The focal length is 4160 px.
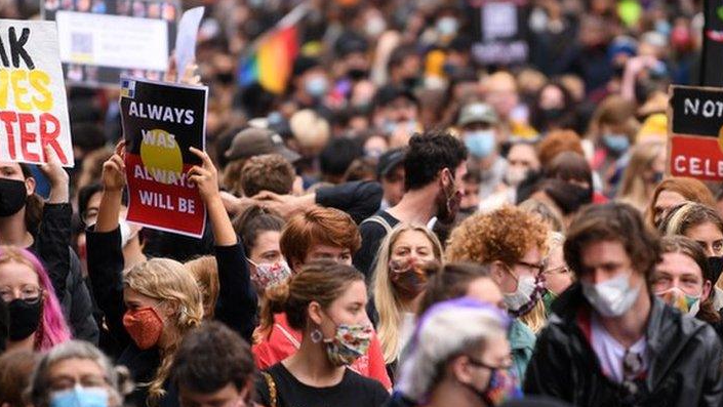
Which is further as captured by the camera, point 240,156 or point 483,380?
point 240,156

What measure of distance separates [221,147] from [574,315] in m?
13.4

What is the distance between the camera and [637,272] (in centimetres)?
1391

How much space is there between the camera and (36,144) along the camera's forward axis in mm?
19544

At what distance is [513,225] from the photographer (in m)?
17.1

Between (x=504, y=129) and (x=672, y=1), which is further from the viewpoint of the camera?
(x=672, y=1)

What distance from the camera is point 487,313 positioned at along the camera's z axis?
501 inches

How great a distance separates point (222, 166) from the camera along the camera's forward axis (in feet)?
90.4

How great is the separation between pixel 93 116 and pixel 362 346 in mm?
18777

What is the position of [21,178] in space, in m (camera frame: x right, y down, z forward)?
(-1.60, -0.12, 19.51)

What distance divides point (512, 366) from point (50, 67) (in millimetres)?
6943

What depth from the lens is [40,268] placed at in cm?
1698

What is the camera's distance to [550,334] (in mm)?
14025

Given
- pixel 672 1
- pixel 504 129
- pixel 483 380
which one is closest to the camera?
pixel 483 380

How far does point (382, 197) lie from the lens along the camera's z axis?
23.0 metres

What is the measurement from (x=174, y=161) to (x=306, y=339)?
2.62 m

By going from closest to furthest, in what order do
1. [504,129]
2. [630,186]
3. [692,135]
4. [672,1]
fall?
[692,135] < [630,186] < [504,129] < [672,1]

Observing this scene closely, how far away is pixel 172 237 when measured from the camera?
73.0ft

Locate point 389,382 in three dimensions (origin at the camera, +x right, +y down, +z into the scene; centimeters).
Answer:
(12, 75, 1743)

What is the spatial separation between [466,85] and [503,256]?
2057 centimetres

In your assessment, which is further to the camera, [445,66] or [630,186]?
[445,66]

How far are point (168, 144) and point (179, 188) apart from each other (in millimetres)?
226

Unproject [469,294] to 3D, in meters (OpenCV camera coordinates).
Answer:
(0.35, 0.30, 13.47)
